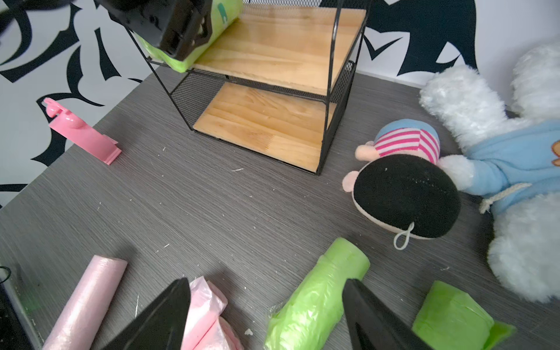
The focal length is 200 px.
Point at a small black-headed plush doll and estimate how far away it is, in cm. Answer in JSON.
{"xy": [405, 194], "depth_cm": 21.9}
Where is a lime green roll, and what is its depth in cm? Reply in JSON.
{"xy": [226, 13], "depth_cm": 26.4}
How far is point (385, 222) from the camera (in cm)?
23.9
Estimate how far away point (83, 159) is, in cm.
47.2
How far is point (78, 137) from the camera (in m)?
0.38
